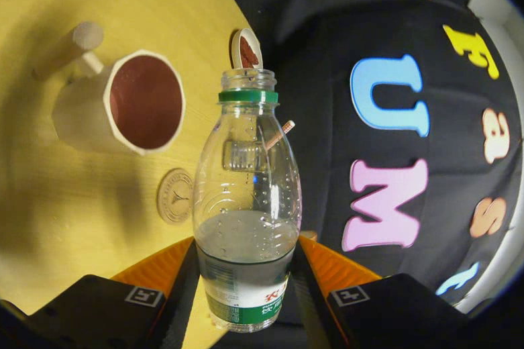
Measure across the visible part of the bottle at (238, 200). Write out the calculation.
Real size ≈ 5.5 cm
Edges: (192, 200), (300, 200)
Size in the image = 300 - 192 = 108 px
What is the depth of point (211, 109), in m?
0.42
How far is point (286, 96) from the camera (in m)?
0.75
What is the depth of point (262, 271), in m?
0.10
